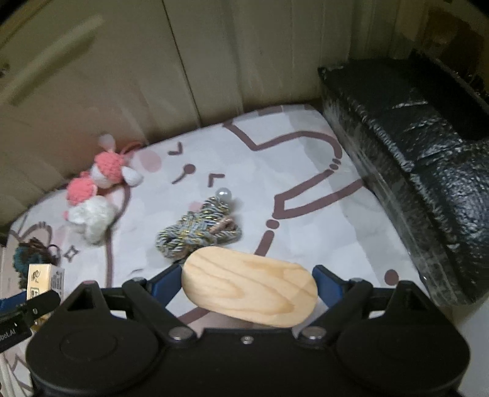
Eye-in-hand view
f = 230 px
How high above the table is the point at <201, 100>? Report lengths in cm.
~5 cm.

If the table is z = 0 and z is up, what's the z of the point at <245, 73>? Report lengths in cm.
~7 cm.

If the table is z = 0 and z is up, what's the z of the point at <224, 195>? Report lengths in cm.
~3 cm.

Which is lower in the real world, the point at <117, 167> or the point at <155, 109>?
The point at <117, 167>.

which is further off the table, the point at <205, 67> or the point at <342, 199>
The point at <205, 67>.

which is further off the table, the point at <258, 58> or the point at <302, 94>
The point at <258, 58>.

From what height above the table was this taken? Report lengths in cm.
~23 cm.

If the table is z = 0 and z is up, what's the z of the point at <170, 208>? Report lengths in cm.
~0 cm.

